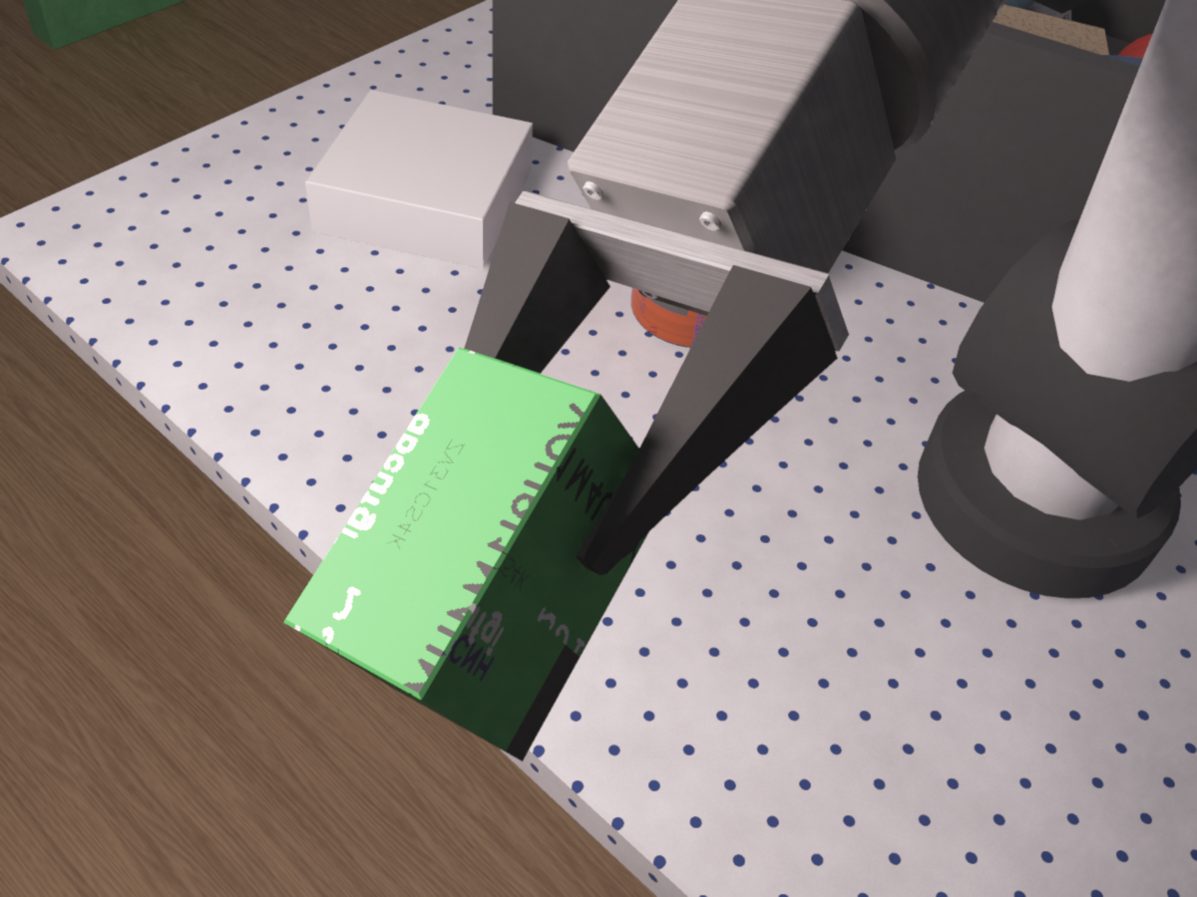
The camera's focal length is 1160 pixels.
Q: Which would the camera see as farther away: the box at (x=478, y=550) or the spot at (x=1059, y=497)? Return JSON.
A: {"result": "spot at (x=1059, y=497)"}
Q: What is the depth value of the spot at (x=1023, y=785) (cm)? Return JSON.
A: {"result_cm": 52.6}
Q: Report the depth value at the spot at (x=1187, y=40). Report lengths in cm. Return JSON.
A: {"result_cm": 39.5}
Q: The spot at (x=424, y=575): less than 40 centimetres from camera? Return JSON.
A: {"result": true}
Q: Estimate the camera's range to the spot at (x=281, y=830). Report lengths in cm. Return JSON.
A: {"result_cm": 118.2}
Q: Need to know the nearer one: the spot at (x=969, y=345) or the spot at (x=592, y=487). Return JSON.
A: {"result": "spot at (x=592, y=487)"}
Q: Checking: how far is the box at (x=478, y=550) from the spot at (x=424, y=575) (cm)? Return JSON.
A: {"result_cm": 1.3}
